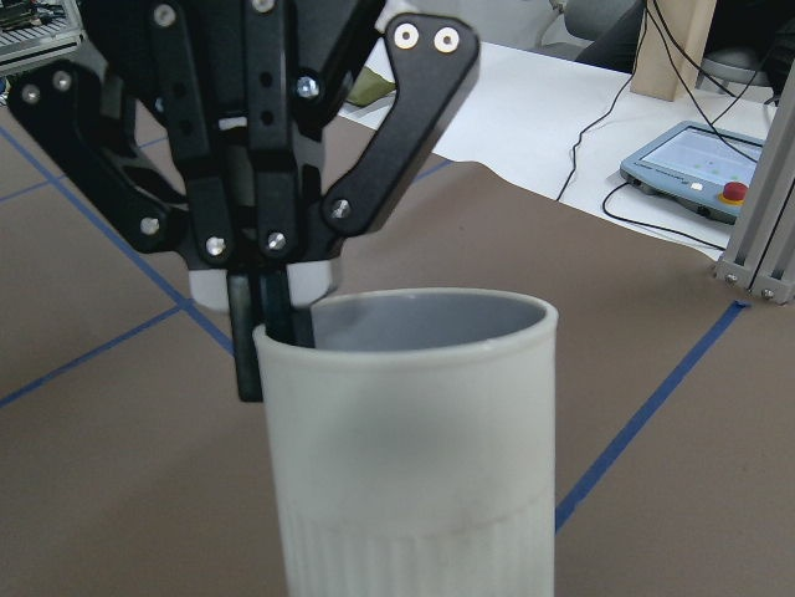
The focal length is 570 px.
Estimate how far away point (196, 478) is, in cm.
42.4
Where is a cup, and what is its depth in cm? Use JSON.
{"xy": [413, 423], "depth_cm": 15.0}
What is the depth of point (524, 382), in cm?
15.9
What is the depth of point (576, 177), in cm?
92.6
